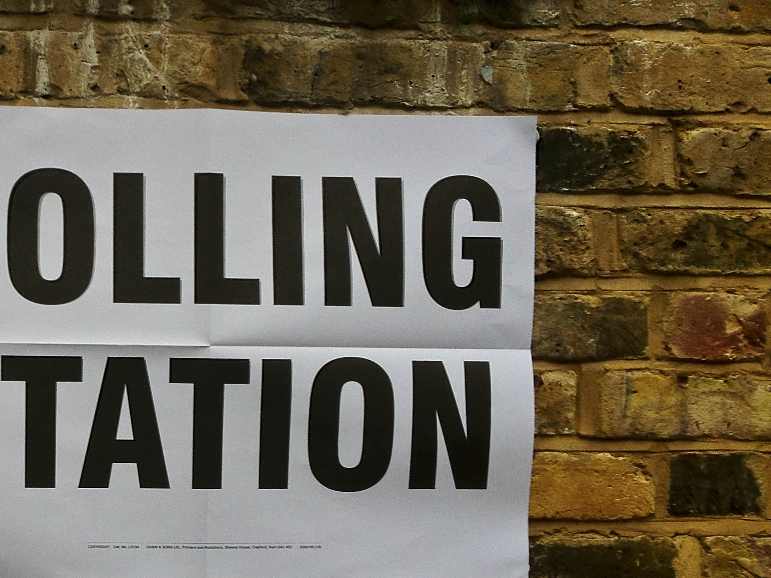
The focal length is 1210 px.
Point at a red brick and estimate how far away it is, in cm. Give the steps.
Location: (716, 327)
Opposite edges: (666, 326), (766, 328)
Apparent span = sqrt((766 - 666)^2 + (328 - 326)^2) = 100 px
Physical span: about 9.4 cm
Distance = focal length * physical span / apparent span = 1210 * 9.4 / 100 = 113.7 cm
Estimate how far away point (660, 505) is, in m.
1.141
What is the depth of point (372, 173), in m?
1.119
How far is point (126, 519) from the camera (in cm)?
110.9
